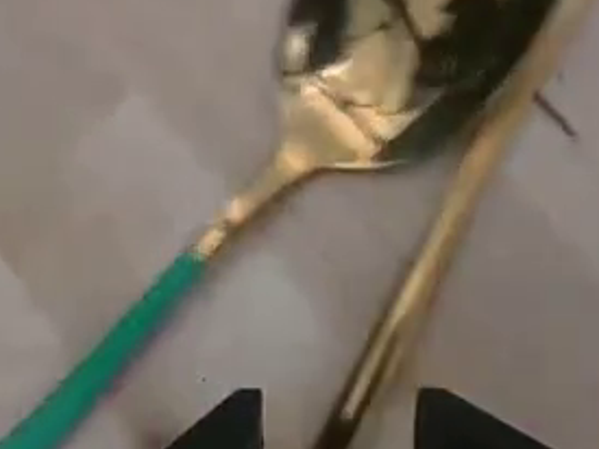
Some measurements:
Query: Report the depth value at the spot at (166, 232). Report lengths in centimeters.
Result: 13.9
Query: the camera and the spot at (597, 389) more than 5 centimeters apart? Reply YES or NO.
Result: YES.
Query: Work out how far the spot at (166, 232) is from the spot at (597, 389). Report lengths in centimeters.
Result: 8.4
